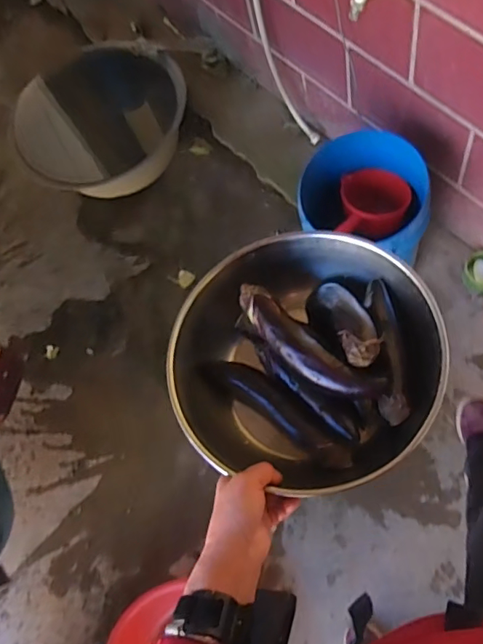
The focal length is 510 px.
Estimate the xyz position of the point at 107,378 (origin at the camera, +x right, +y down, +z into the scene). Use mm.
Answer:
(-407, 185, 1674)

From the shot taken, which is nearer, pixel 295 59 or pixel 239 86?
pixel 295 59

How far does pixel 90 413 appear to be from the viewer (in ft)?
5.367

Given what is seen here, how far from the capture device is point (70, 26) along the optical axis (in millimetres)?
2542

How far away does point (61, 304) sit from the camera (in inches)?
70.82

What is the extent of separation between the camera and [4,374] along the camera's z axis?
1233 mm

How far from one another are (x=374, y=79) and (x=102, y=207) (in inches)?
41.96

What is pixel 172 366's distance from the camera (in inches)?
23.43

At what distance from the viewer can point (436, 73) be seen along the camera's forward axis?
44.77 inches

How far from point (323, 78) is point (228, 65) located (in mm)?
561

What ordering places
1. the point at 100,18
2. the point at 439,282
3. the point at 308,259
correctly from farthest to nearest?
the point at 100,18
the point at 439,282
the point at 308,259

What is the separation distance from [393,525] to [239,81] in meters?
1.631

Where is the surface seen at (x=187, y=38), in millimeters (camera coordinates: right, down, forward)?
(-185, -1069, 2145)

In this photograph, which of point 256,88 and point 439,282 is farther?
point 256,88

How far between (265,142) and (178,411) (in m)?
1.564

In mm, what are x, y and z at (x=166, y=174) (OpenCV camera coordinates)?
(-246, -510, 1938)

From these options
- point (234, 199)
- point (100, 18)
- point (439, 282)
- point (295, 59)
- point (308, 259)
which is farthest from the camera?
point (100, 18)

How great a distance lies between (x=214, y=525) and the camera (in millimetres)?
469

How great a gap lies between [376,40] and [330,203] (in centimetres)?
37.6

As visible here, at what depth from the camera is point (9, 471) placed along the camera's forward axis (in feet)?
5.342

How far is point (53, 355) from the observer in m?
1.731

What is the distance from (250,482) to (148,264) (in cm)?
142.9

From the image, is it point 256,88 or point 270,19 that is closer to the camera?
point 270,19
